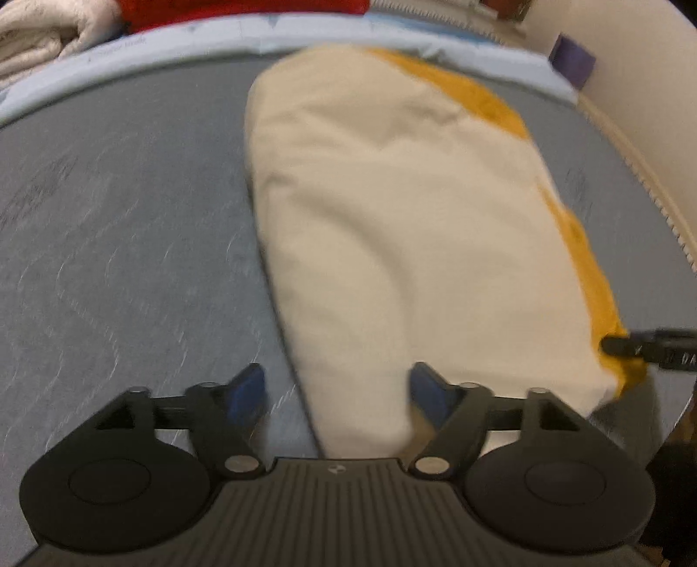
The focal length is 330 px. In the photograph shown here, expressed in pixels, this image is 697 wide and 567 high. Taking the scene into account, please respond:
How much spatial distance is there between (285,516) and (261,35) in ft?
2.223

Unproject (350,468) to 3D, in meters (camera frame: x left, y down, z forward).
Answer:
(-0.002, 0.037, 0.062)

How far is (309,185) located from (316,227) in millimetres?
31

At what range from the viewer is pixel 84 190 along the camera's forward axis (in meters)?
0.280

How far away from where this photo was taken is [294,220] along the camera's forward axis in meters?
0.202

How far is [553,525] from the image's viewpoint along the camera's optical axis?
37mm

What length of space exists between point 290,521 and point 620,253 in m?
0.598

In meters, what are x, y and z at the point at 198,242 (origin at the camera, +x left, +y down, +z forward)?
(0.124, -0.043, 0.273)

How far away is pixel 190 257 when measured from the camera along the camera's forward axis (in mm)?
266

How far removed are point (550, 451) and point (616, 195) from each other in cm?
74.3

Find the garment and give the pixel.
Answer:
(392, 227)

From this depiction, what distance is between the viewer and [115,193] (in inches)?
11.19

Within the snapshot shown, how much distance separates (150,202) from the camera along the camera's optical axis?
0.938ft

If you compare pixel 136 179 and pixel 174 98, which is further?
pixel 174 98

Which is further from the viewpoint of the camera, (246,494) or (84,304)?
(84,304)

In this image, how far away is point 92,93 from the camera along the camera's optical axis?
1.213 ft

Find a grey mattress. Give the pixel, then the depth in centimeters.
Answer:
(122, 217), 27.3 centimeters

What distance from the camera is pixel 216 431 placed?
0.243ft

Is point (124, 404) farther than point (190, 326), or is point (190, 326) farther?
point (190, 326)
